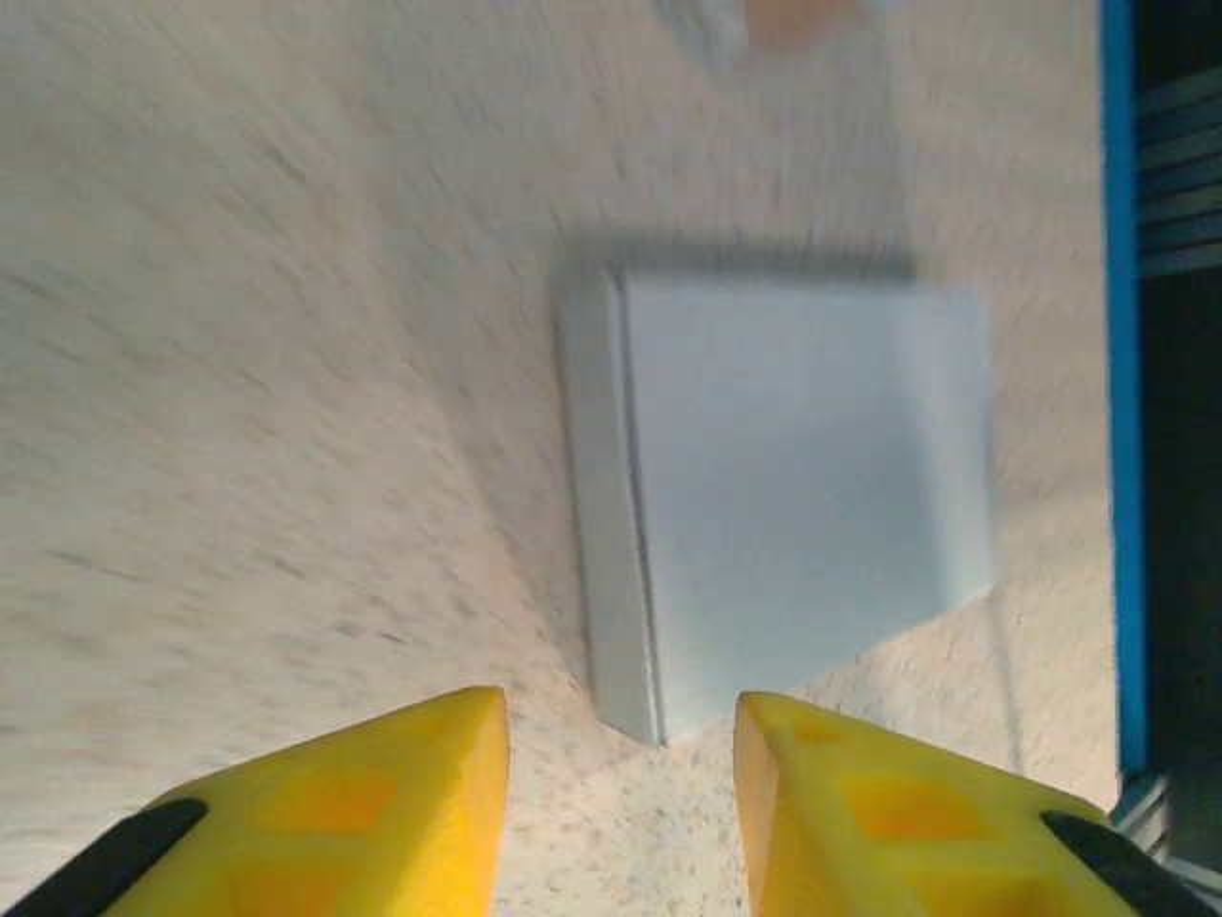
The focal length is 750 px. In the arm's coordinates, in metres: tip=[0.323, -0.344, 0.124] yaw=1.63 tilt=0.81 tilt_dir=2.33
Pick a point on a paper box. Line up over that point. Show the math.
Paper box: at (802, 478)
Going straight down, the gripper lands at: (334, 602)
Gap right in the image ~ 0.138 m
Gap up in the image ~ 0.030 m
Image right, in the arm's axes = (cos(yaw), sin(yaw)) = (cos(1.63), sin(1.63)) = (-0.059, 0.998)
Image up, in the arm's axes = (-sin(yaw), cos(yaw)) = (-0.998, -0.059)
Move = gap right * image right + gap up * image up = 0.138 * (-0.059, 0.998) + 0.030 * (-0.998, -0.059) = (-0.038, 0.136) m
Goal = tip + move = (0.323, -0.344) + (-0.038, 0.136) = (0.285, -0.208) m
Length of the move = sqrt((-0.038)**2 + 0.136**2) = 0.141 m
Lined up to begin with (within 0.02 m)? 0.141 >= 0.02, so no
